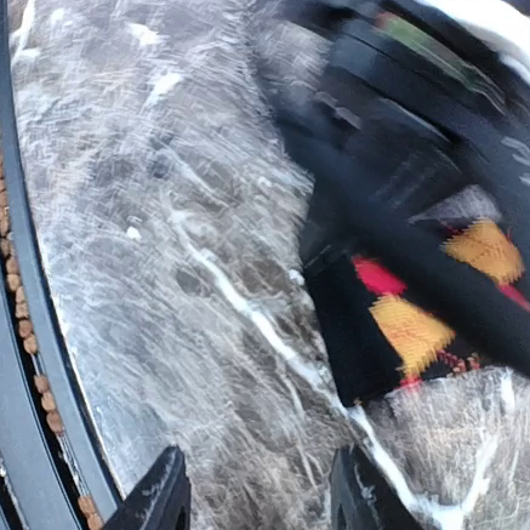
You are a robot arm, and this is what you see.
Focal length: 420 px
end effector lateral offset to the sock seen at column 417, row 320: 6 cm right
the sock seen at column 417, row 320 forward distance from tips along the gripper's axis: 7 cm
